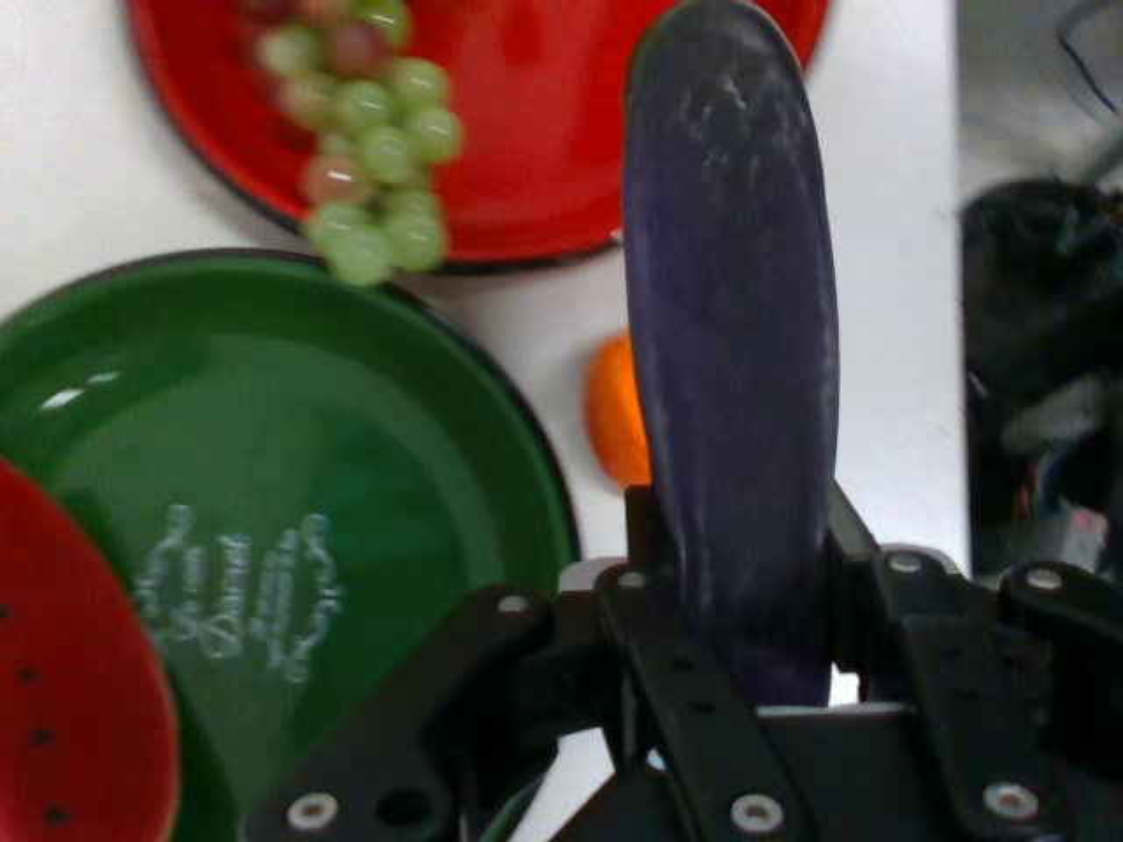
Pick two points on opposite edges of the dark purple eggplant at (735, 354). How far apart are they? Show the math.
Actual span ≈ 3.2 cm
Opposite edges: (635, 361), (838, 347)
Span in pixels = sqrt((838 - 635)^2 + (361 - 347)^2) = 203 px
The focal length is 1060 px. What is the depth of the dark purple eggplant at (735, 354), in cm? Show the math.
Depth = focal length * actual span / span in pixels = 1060 * 3.2 / 203 = 16.7 cm
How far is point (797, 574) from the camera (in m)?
0.170
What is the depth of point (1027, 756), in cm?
10.0
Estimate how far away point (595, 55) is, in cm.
38.6
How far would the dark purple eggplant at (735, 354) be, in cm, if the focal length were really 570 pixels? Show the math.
Depth = focal length * actual span / span in pixels = 570 * 3.2 / 203 = 9.0 cm
